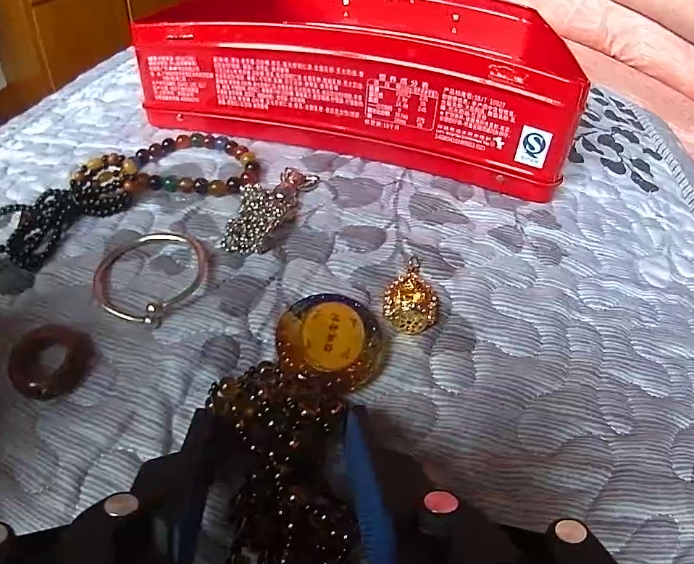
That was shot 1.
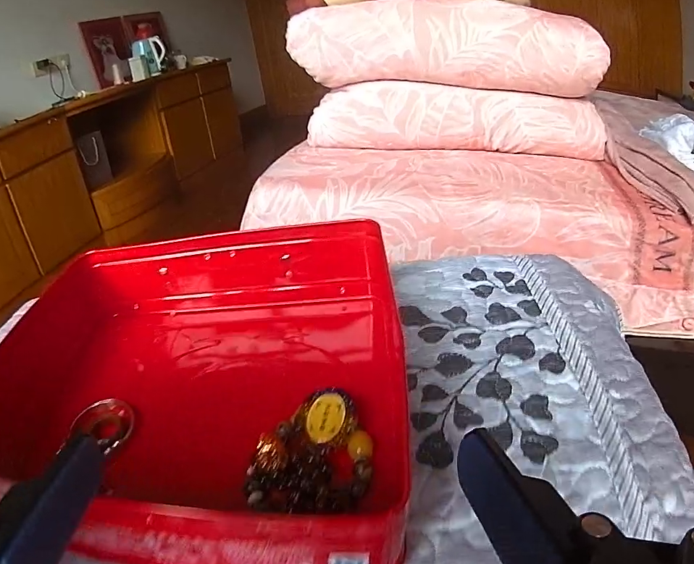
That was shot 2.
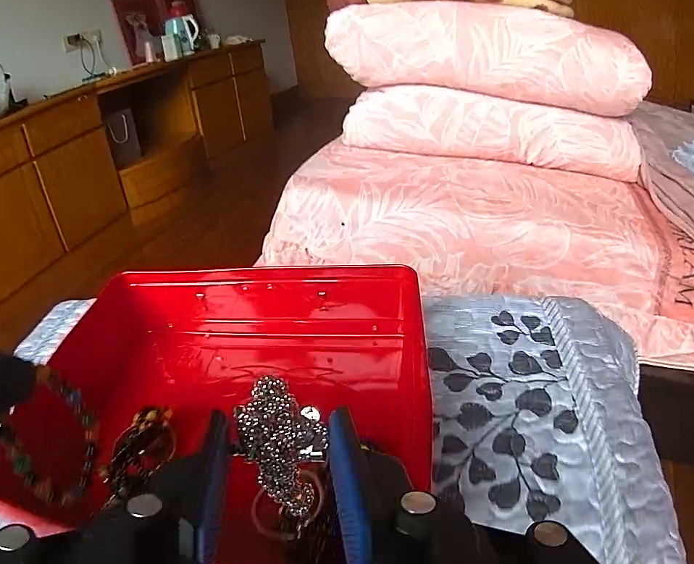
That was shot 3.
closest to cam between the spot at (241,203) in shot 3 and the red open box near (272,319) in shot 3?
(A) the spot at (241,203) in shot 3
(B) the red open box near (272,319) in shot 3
B
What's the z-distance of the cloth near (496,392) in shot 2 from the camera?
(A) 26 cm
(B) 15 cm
A
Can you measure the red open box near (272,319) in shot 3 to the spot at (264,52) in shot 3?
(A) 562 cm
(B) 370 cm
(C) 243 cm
B
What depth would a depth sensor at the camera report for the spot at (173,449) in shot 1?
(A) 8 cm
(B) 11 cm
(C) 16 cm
B
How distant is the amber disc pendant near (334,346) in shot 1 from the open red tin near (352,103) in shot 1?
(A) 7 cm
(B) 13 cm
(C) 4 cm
B
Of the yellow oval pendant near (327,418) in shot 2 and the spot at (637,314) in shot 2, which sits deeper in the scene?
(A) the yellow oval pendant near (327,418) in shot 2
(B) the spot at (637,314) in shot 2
B
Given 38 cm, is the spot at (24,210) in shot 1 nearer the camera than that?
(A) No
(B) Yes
B
